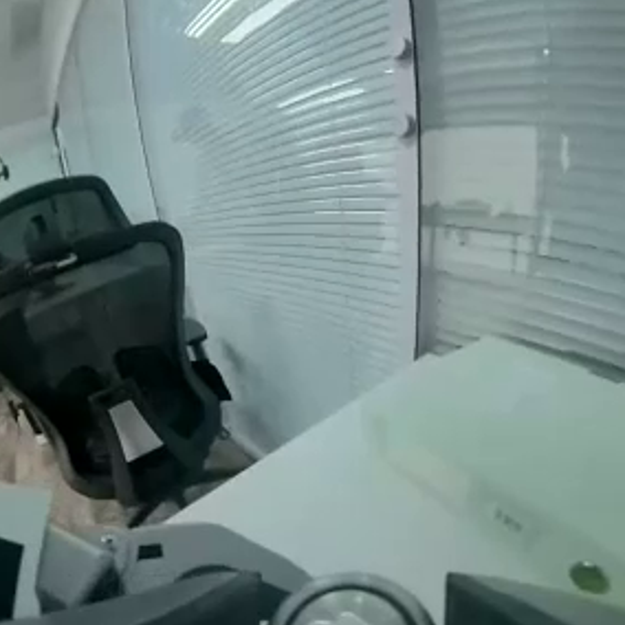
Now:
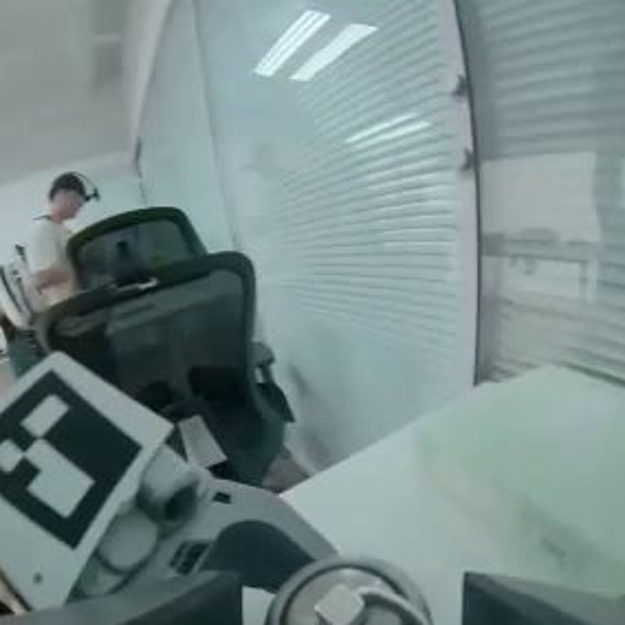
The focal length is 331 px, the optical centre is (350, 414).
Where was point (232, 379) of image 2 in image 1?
[163, 359]
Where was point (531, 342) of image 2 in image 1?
[467, 313]
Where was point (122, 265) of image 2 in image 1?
[38, 241]
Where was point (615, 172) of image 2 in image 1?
[553, 147]
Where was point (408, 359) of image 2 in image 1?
[346, 332]
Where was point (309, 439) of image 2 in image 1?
[248, 417]
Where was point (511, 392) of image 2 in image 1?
[455, 366]
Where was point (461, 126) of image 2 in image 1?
[403, 94]
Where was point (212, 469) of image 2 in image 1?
[149, 456]
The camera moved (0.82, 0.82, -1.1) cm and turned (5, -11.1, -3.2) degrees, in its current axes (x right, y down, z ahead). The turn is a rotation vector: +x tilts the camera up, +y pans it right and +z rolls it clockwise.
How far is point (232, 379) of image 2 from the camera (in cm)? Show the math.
In image 1: (163, 359)
Lens distortion: too large to triangulate
Depth by eye ≈ 84.4 cm
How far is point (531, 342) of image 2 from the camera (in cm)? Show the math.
In image 1: (467, 313)
Lens distortion: too large to triangulate
Depth by eye ≈ 43.2 cm
